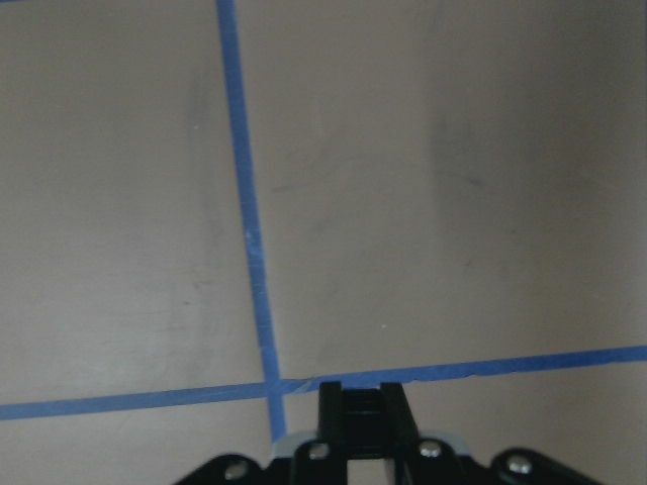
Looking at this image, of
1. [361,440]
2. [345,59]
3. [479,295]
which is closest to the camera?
[361,440]

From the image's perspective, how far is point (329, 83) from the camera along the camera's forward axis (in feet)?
0.856

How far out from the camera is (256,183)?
0.268 metres

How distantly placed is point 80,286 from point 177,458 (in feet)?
0.399

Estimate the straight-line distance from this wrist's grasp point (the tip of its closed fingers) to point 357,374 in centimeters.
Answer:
12.9

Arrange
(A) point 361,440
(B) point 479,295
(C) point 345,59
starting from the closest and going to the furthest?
(A) point 361,440
(C) point 345,59
(B) point 479,295

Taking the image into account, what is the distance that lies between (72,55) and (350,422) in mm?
243

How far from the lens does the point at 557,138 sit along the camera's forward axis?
26.8 cm

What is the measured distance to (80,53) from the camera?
256 mm

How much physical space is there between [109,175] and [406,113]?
171mm

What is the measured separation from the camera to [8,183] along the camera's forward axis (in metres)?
0.265

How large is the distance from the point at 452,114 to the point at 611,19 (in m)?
0.102

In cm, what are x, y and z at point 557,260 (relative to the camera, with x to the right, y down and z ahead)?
(13.8, 1.0, 27.9)

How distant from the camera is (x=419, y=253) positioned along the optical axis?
0.907ft

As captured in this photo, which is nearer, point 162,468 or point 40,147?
point 40,147

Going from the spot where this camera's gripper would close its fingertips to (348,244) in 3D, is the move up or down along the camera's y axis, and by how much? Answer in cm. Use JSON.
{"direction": "up", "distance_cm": 5.7}

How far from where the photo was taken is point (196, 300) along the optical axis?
0.278 m

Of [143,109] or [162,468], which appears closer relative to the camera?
[143,109]

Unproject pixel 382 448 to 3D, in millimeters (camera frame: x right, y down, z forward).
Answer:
(16, 58, 133)

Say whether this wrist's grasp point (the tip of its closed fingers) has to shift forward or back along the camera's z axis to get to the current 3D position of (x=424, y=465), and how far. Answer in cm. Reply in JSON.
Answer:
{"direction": "back", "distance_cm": 5.3}

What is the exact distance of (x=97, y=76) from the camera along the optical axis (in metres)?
0.258

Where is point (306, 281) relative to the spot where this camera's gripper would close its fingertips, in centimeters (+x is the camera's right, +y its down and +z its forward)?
(-2.3, -3.5, 11.7)

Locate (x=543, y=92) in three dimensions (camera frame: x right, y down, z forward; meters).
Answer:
(0.122, -0.085, 0.264)

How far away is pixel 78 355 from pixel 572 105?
0.323m

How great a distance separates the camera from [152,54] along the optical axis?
0.257 m

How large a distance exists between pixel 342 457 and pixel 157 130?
21.3 centimetres

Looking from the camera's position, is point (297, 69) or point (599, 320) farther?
point (599, 320)
